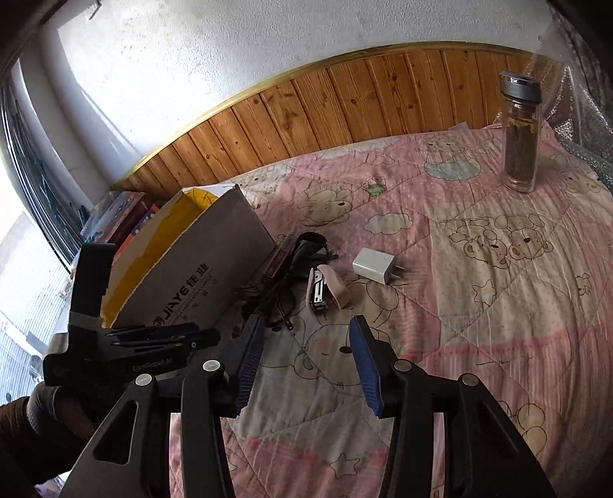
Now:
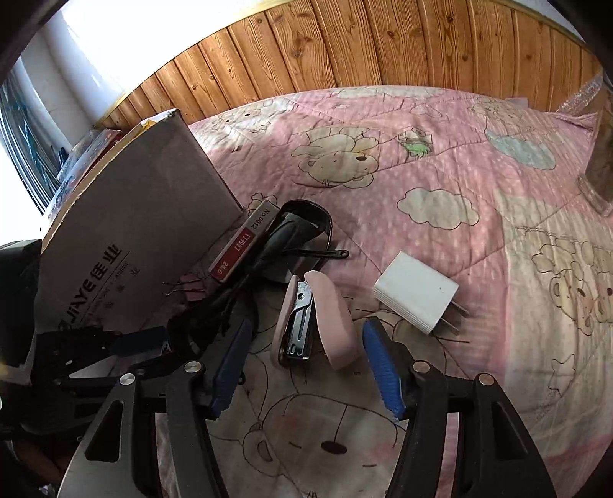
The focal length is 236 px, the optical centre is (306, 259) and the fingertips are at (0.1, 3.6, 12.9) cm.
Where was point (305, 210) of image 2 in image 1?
[312, 236]
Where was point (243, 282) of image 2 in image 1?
[284, 278]
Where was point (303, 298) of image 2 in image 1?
[318, 277]
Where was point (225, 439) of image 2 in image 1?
[282, 366]
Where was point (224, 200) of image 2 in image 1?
[266, 238]
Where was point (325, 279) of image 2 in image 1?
[328, 267]
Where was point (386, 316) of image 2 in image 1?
[362, 280]
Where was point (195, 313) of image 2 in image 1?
[258, 300]
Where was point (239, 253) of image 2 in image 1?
[279, 262]
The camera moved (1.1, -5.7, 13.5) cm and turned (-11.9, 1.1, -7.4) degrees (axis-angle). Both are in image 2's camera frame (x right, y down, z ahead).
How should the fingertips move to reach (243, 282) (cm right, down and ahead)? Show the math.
Same point in image 1: (284, 278)
Lens distortion: small
Without the rotation = (284, 278) rotated by (11.9, -1.1, 7.4) degrees = (280, 226)
Disparity in y = 226 - 282 = -56 px
Pixels from centre = 226 - 259 = -33 px
Depth = (focal length × move down - pixels from centre × move ahead) / disparity = (236 × (-5.7) - (-33) × 13.5) / (-56) = (-1345.2 - (-445.5)) / (-56) = -899.7 / (-56) = 16.1 cm
Right of the camera ≈ -4.5 cm
Down from the camera ≈ 1.6 cm
Offset = (right, down, depth) - fingertips = (-4.5, 1.6, 16.1) - (0.1, 3.6, 12.9) = (-4.6, -2.0, 3.2) cm
Would the fingertips close on that exact spot? no
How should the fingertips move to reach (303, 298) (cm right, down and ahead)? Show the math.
Same point in image 1: (318, 277)
Lens distortion: small
Without the rotation = (318, 277) rotated by (11.9, -1.1, 7.4) degrees = (314, 229)
Disparity in y = 229 - 298 = -69 px
Pixels from centre = 229 - 259 = -30 px
Depth = (focal length × move down - pixels from centre × move ahead) / disparity = (236 × (-5.7) - (-30) × 13.5) / (-69) = (-1345.2 - (-405)) / (-69) = -940.2 / (-69) = 13.6 cm
Right of the camera = (x - centre x) × depth / focal length = (303 - 306) × 13.6 / 236 = -0.2 cm
Down from the camera = (y - centre y) × depth / focal length = (298 - 259) × 13.6 / 236 = 2.2 cm
Offset = (right, down, depth) - fingertips = (-0.2, 2.2, 13.6) - (0.1, 3.6, 12.9) = (-0.3, -1.4, 0.7) cm
Would the fingertips close on that exact spot? maybe
